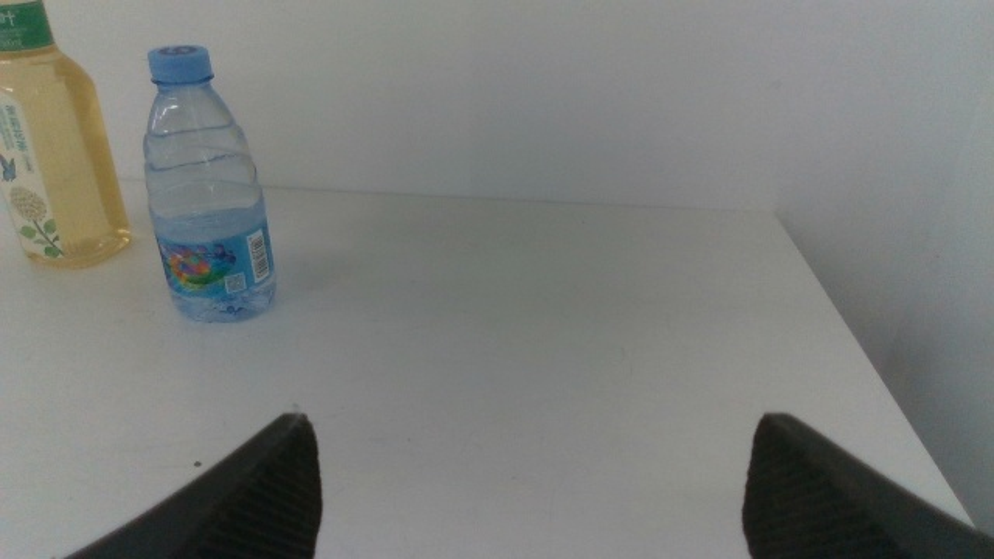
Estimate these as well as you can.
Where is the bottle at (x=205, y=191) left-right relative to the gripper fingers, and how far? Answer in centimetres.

From here, 17.4 centimetres to the left.

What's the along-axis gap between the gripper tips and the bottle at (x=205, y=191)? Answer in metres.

0.295 metres or so.

